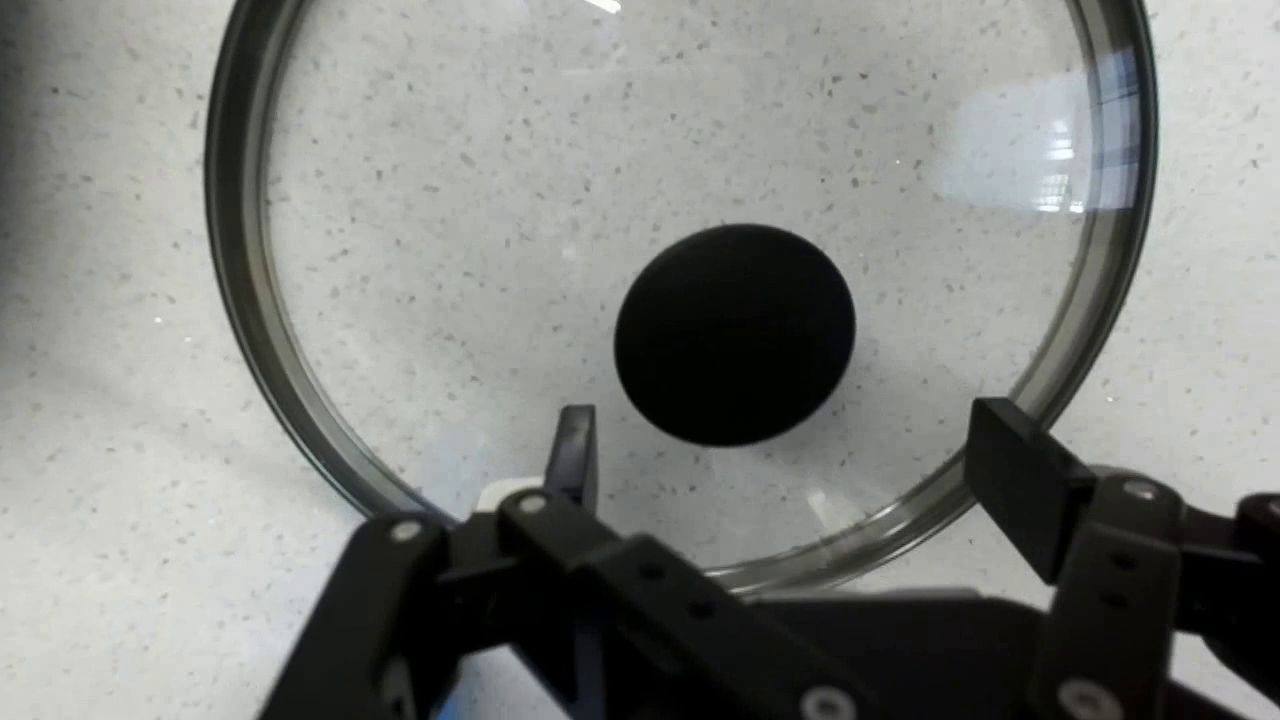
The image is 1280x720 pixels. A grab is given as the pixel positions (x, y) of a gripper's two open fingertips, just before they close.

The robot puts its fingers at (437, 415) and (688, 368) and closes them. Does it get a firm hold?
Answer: No

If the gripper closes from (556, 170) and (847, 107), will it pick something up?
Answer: No

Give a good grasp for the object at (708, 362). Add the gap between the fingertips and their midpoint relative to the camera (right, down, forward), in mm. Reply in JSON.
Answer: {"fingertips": [[585, 364], [853, 233]], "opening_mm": 80, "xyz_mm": [19, -14, 198]}

